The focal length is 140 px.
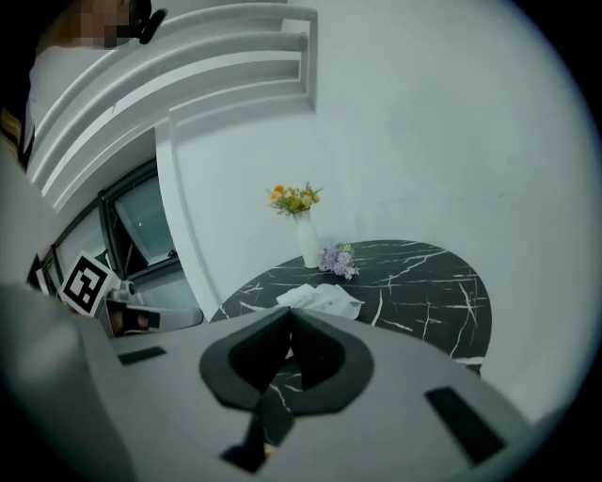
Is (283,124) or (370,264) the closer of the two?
(370,264)

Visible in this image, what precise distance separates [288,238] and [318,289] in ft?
1.751

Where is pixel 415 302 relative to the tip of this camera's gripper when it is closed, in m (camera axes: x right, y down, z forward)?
(0.246, 0.071, 0.114)

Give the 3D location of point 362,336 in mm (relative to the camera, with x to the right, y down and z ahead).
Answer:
(37, 53, 65)

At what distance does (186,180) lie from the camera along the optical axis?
25.85 inches

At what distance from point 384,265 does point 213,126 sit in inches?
44.09

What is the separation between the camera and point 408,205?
47.5cm

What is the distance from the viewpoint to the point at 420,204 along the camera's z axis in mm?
420

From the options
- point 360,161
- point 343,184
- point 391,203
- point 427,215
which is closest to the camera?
point 427,215

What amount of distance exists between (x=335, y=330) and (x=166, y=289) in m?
1.478

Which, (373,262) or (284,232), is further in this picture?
(284,232)

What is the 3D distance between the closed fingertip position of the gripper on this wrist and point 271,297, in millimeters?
378

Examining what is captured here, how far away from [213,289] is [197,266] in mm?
158

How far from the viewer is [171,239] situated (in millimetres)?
1058

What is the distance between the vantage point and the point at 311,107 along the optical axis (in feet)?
2.547

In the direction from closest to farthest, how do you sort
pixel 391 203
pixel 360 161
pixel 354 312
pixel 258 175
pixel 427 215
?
pixel 354 312 → pixel 427 215 → pixel 391 203 → pixel 360 161 → pixel 258 175

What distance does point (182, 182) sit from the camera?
25.58 inches

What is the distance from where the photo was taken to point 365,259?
1.644ft

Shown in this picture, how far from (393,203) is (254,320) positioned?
68.4 cm

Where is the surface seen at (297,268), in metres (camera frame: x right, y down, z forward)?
(0.011, 0.131, 0.644)

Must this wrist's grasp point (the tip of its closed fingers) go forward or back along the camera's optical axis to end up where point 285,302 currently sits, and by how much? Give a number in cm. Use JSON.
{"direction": "forward", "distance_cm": 18.4}

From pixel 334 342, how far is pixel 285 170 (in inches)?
33.71

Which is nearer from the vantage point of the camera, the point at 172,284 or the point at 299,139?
the point at 299,139

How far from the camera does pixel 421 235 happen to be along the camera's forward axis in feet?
1.485

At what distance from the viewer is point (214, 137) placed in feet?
2.188

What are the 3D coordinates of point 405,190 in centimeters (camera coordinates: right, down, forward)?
(43.9, -19.7, 46.5)

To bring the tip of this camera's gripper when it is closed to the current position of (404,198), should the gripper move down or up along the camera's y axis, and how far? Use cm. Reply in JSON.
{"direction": "up", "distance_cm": 22.4}
